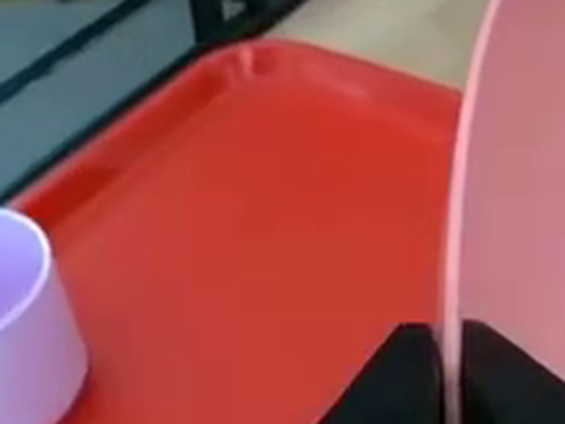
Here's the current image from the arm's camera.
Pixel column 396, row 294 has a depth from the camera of 19 in.
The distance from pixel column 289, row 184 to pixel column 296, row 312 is 4 in.
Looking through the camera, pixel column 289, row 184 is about 22 in away.
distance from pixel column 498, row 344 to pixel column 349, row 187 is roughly 18 in
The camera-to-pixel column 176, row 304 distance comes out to 19 in.
